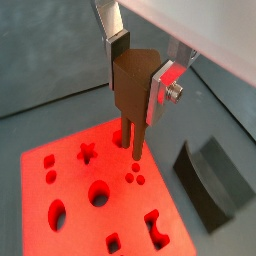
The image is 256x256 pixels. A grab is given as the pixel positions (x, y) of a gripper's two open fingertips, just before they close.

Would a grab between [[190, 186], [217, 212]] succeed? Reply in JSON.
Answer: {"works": false, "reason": "finger_hits_object"}

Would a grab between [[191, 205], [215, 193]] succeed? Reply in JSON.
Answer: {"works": true}

